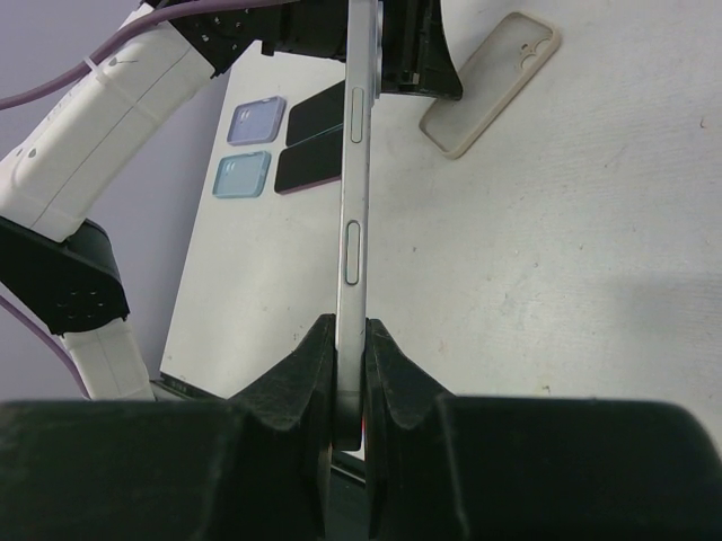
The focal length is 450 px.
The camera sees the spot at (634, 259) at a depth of 32.1 centimeters.
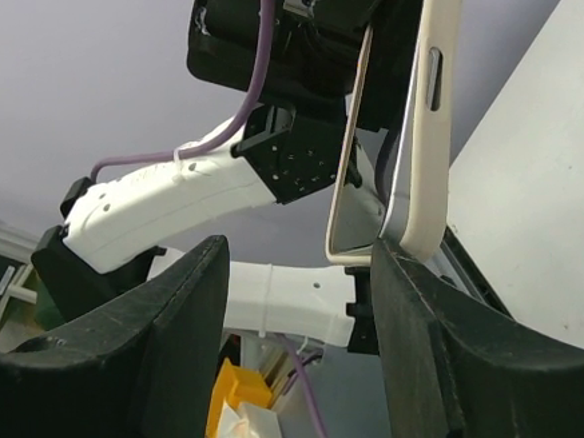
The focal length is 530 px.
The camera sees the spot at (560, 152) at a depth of 53.6 centimeters.
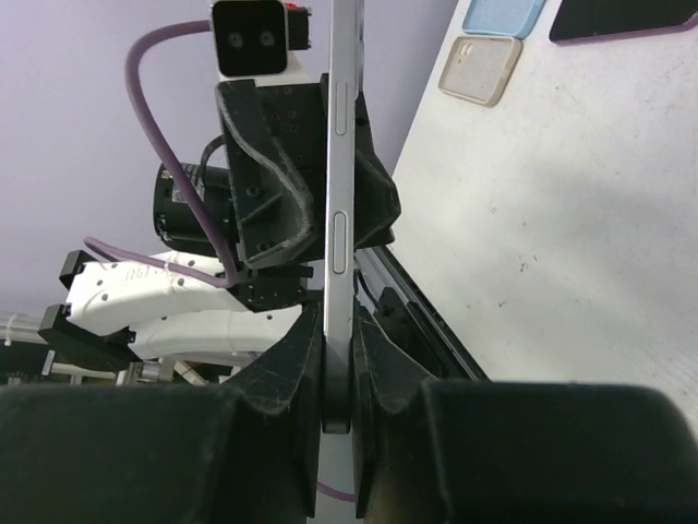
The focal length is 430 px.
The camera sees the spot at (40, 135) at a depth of 61.1 centimeters.
